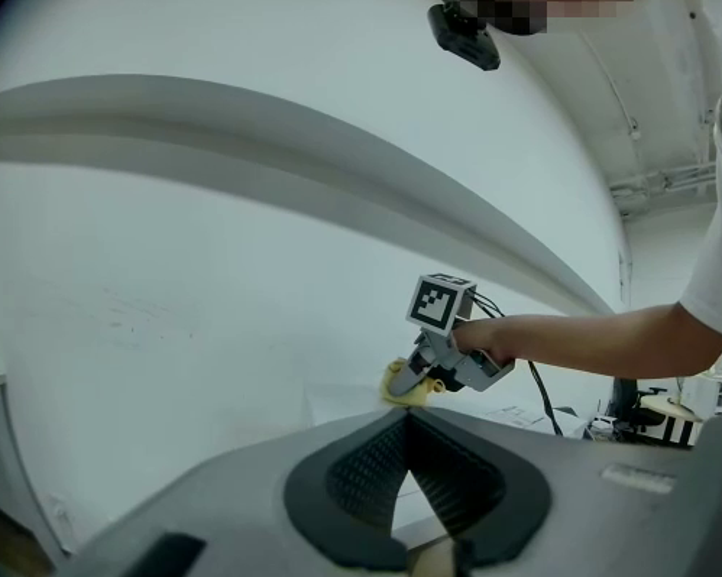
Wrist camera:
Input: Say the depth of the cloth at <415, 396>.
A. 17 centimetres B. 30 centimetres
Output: B
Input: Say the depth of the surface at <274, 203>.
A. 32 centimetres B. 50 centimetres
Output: B
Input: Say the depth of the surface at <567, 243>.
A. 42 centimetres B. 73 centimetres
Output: B
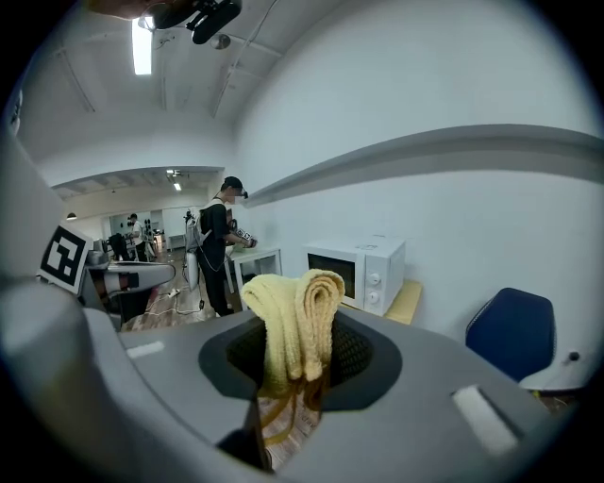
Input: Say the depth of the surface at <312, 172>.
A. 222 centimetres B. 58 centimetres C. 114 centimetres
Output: C
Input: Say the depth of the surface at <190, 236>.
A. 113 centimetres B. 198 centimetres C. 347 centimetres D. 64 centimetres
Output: A
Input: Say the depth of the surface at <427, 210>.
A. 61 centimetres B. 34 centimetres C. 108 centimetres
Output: A
